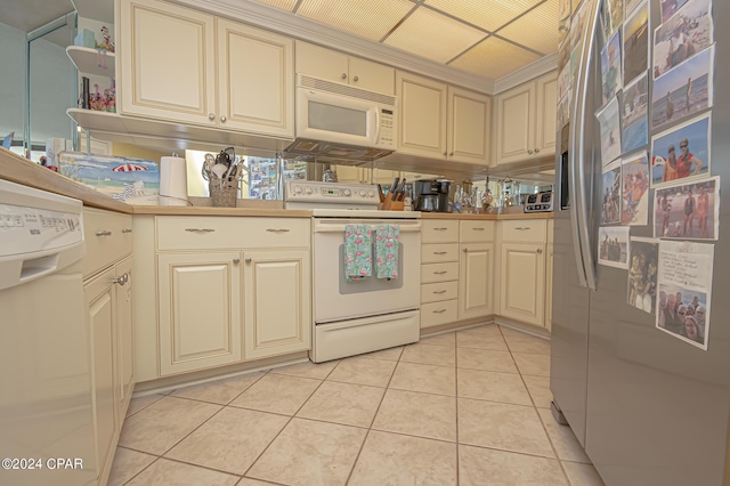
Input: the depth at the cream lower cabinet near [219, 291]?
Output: roughly 211 cm
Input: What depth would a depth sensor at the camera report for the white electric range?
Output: roughly 252 cm
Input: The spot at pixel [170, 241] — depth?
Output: roughly 200 cm
